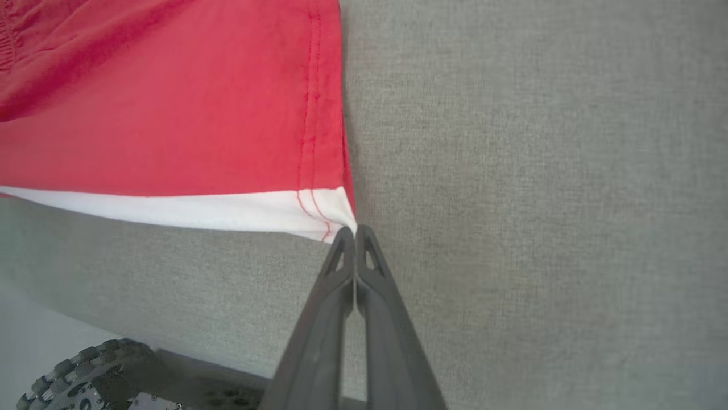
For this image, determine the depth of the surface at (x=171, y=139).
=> 17.2 cm
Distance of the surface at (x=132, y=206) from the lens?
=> 17.4 cm
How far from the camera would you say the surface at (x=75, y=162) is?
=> 18.1 cm
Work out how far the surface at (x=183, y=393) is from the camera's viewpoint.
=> 15.0 cm
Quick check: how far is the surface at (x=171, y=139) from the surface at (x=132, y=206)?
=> 5.0 cm
